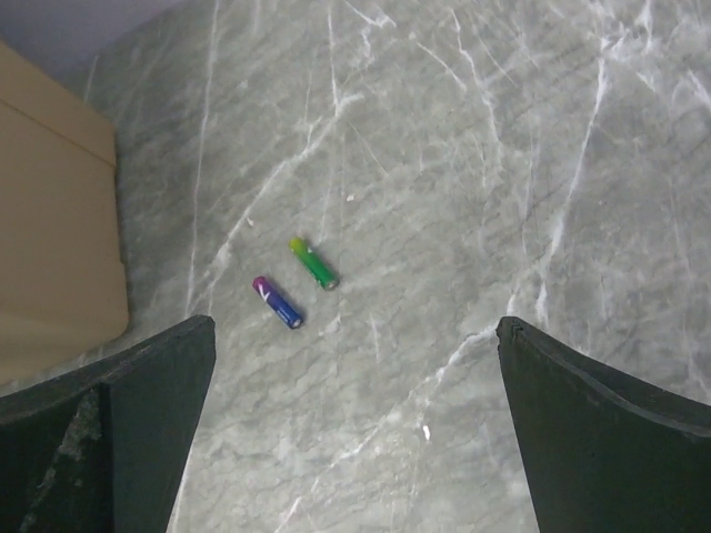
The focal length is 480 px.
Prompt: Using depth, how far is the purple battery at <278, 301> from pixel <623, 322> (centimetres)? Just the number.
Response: 19.7

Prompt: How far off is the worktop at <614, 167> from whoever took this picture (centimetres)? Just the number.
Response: 25.9

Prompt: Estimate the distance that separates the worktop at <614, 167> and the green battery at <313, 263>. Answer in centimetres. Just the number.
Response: 18.3

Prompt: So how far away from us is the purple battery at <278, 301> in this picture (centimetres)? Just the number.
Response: 30.8

